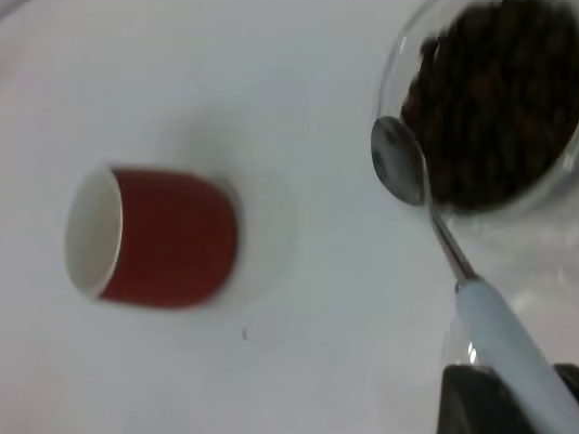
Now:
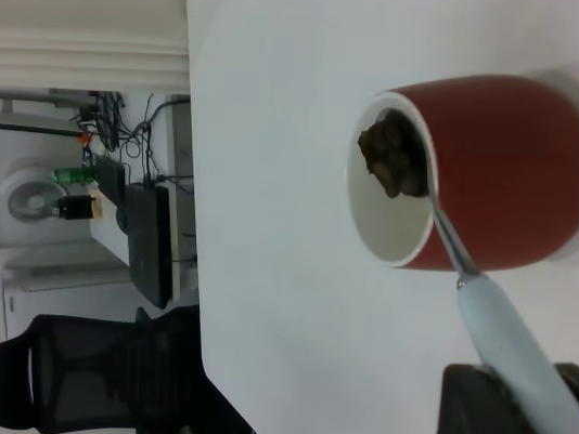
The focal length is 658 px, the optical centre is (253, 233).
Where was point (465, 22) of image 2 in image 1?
[169, 141]
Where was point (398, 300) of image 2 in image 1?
[108, 355]
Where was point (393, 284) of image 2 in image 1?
[105, 342]
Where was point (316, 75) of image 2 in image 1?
[62, 173]
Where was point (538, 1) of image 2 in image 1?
[211, 132]
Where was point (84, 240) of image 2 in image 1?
out of view
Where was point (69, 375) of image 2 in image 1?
out of view
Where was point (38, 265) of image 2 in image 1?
out of view
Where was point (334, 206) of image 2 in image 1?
[65, 281]
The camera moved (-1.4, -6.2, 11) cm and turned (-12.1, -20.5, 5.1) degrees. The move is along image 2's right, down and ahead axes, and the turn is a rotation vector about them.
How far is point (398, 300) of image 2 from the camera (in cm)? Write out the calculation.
Same point in image 1: (108, 355)
Lens distortion: small
Without the rotation = (108, 355) rotated by (12.1, 20.5, -5.1) degrees = (352, 214)
Shift in y = 214 - 300 = -86 px
Pixels from centre = 214 - 233 = -19 px
Depth = (focal length * move down - pixels from centre * move ahead) / shift = (658 * (-6.2) - (-19) * 11) / (-86) = (-4079.6 - (-209)) / (-86) = -3870.6 / (-86) = 45.0 cm
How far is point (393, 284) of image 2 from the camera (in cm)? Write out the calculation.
Same point in image 1: (105, 342)
Lens distortion: small
Without the rotation = (105, 342) rotated by (12.1, 20.5, -5.1) degrees = (348, 202)
Shift in y = 202 - 284 = -82 px
Pixels from centre = 202 - 233 = -31 px
Depth = (focal length * move down - pixels from centre * move ahead) / shift = (658 * (-6.2) - (-31) * 11) / (-82) = (-4079.6 - (-341)) / (-82) = -3738.6 / (-82) = 45.6 cm
